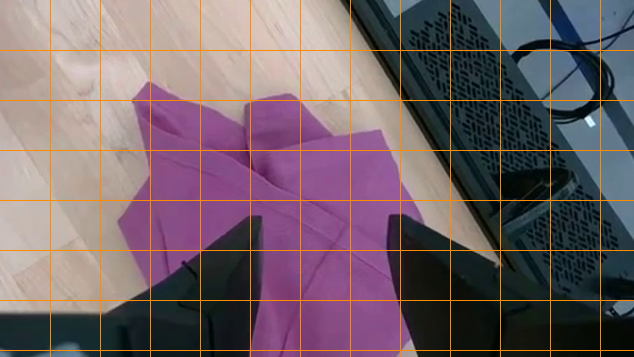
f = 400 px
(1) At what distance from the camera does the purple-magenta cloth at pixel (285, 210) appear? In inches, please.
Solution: 9.9
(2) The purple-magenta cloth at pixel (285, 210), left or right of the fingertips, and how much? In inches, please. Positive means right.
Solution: -0.5
